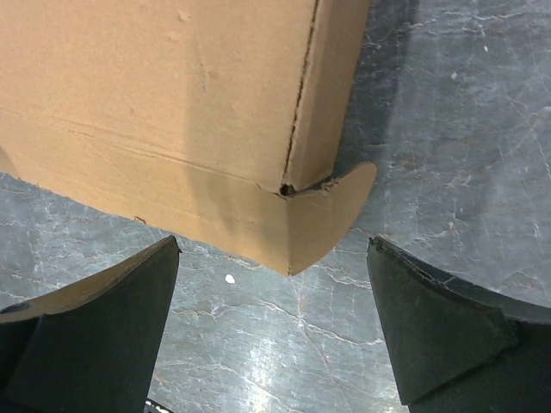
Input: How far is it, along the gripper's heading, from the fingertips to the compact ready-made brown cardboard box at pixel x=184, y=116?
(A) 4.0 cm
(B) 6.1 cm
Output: (A) 4.0 cm
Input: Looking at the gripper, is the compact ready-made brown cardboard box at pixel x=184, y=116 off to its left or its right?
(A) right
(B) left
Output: (B) left
